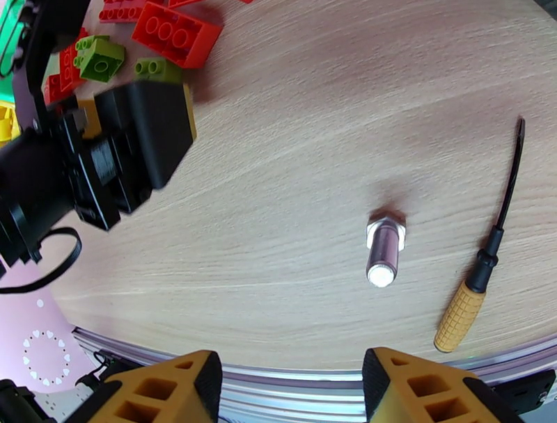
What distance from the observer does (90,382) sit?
353 mm

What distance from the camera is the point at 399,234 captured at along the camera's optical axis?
0.158m

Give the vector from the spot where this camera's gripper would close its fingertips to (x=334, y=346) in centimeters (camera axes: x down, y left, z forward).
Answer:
(5.7, -3.6, 13.6)

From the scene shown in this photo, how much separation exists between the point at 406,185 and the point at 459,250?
0.055 m

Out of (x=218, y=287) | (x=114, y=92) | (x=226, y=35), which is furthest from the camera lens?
(x=218, y=287)

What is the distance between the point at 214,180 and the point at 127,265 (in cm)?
18.0

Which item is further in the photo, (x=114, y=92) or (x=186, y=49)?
(x=186, y=49)

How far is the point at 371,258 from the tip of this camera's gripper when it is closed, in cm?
7.0

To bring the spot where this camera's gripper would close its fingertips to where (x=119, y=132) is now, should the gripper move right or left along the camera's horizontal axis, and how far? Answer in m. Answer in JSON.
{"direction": "left", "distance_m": 0.079}

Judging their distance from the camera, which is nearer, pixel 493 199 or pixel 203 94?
pixel 493 199

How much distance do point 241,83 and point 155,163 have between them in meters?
0.076

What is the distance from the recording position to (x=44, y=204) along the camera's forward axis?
0.095 m

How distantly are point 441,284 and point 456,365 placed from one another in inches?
3.65

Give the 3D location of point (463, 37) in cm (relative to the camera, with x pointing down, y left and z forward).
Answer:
(-9.7, -9.4, 11.0)

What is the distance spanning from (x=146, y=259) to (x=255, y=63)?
21.8 cm

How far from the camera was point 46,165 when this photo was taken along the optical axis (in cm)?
9.5

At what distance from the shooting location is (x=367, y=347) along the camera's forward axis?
21.4 cm

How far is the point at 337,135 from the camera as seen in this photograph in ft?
0.526

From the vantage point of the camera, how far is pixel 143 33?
0.504 feet

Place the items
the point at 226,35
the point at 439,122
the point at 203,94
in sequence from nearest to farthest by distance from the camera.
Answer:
the point at 439,122 → the point at 226,35 → the point at 203,94

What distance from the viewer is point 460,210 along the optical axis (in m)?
0.149

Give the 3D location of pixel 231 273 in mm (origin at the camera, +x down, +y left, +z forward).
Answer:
(44, 46, 233)

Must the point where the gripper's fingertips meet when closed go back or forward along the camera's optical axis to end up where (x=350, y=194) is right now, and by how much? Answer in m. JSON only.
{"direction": "forward", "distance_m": 0.082}

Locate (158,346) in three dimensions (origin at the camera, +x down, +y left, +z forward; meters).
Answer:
(0.178, 0.182, 0.351)

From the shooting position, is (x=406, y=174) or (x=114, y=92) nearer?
(x=114, y=92)

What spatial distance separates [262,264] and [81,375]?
32.09 inches

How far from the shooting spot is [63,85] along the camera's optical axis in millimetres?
202
